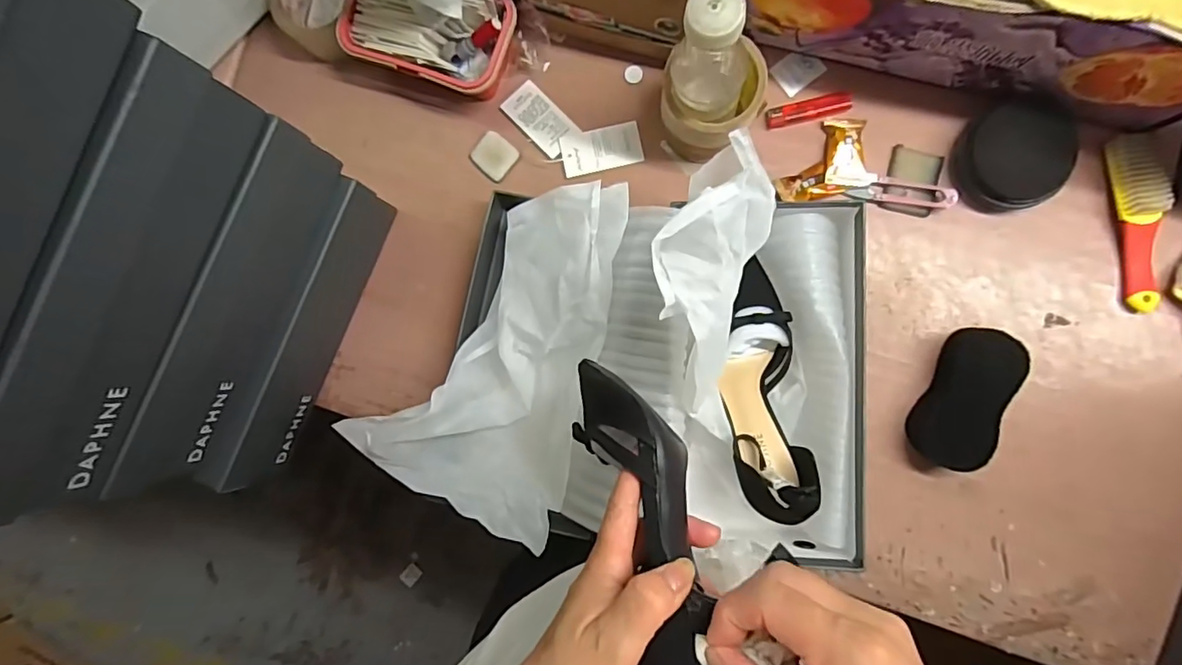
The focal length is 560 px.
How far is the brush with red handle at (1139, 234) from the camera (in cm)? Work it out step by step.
Edges: (1132, 133), (1155, 310)
Physical span ≈ 16.0 cm
Apparent span = √((1155 − 1132)² + (310 − 133)²) = 178 px
Distance = focal length × physical span / apparent span = 560 × 16.0 / 178 = 50.3 cm
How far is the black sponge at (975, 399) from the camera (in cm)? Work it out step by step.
Edges: (1002, 330), (934, 466)
Physical span ≈ 13.8 cm
Apparent span = √((1002 − 934)² + (466 − 330)²) = 152 px
Distance = focal length × physical span / apparent span = 560 × 13.8 / 152 = 50.8 cm
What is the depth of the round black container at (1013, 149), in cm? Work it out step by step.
Edges: (950, 156), (1077, 156)
Physical span ≈ 11.4 cm
Apparent span = 1077 − 950 = 127 px
Distance = focal length × physical span / apparent span = 560 × 11.4 / 127 = 50.3 cm
